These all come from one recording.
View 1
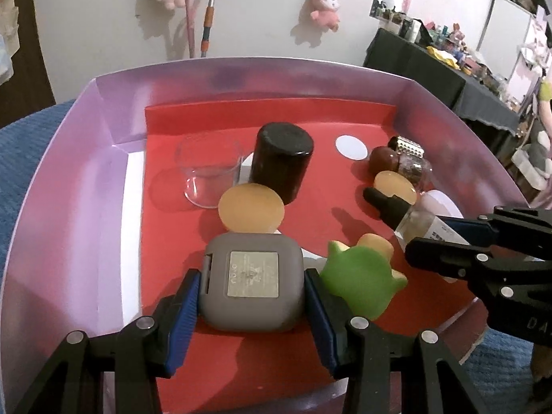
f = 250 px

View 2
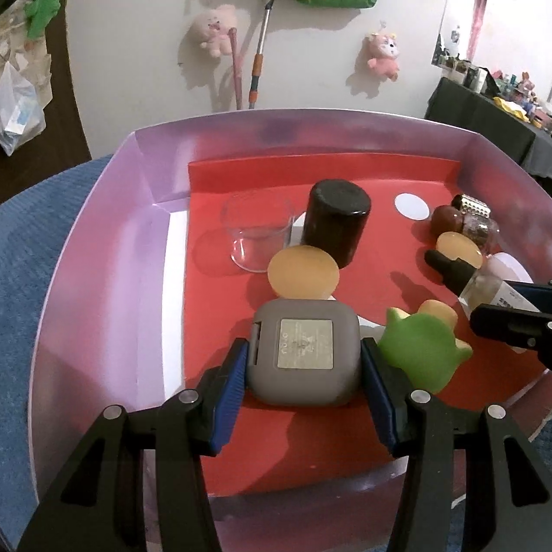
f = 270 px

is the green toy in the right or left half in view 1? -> right
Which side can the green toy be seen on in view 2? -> right
